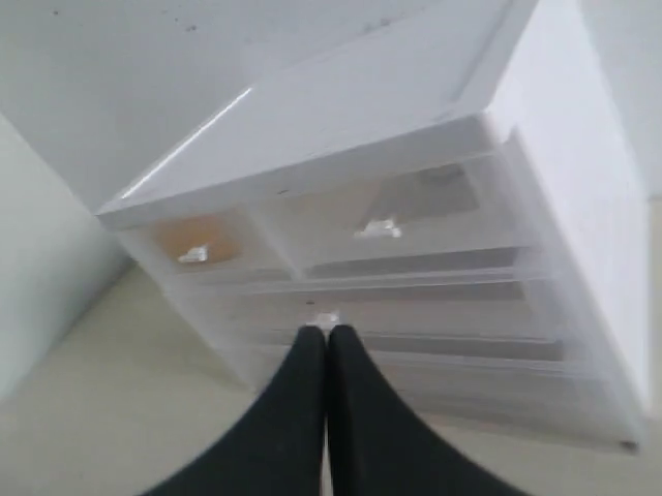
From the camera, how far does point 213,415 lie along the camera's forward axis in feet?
1.808

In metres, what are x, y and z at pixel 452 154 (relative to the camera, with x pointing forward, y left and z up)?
(0.218, -0.052, 0.031)

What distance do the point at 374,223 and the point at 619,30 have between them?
0.267 m

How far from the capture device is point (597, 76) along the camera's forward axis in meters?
0.382

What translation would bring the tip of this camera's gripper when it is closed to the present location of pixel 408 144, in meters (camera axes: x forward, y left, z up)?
(0.100, -0.034, 0.067)

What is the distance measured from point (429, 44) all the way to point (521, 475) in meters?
0.277

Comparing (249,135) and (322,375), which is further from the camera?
(249,135)

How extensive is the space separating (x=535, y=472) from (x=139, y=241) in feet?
1.128

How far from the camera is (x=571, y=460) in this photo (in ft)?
1.028

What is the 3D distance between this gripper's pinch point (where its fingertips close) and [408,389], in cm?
30.2

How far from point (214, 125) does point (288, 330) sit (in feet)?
0.676

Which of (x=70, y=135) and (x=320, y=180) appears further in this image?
(x=70, y=135)

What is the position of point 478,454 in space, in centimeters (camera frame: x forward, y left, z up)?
(34.9, -10.1, -15.5)

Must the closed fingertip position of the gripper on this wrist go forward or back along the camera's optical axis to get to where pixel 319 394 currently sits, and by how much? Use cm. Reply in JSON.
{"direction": "back", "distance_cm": 3.4}

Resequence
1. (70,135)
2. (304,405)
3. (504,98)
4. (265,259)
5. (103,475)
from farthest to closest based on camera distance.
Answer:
(70,135) → (103,475) → (265,259) → (504,98) → (304,405)

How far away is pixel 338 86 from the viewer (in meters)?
0.358

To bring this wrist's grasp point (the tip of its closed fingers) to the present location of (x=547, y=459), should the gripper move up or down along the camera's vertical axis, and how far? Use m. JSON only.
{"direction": "down", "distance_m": 0.114}

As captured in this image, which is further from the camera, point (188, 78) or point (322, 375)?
point (188, 78)

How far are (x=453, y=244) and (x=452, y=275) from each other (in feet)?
0.064

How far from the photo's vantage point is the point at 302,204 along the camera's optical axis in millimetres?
307

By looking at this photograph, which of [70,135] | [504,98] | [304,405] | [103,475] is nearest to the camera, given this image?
[304,405]

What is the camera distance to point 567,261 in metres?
0.257

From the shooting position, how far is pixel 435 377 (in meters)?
0.369

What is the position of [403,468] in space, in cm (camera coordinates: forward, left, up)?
(6.4, -0.9, -3.0)

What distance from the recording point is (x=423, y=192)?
0.868ft

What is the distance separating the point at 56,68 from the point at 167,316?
40.7 cm

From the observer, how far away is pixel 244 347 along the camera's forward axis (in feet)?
1.606
